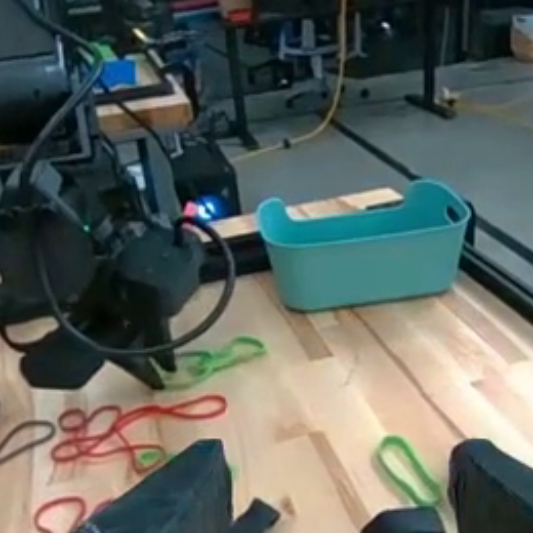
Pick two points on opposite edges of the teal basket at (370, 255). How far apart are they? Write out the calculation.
Physical span ≈ 18.3 cm
Edges: (270, 257), (463, 233)
Span in the image = √((463 − 270)² + (257 − 233)²) = 194 px
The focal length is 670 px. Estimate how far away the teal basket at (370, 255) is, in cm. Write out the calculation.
Depth = focal length × physical span / span in the image = 670 × 18.3 / 194 = 63.2 cm
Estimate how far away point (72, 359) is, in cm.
47.2
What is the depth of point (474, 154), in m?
3.261
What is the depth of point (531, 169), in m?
3.032
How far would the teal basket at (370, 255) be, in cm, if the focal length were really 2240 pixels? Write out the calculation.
Depth = focal length × physical span / span in the image = 2240 × 18.3 / 194 = 211.3 cm
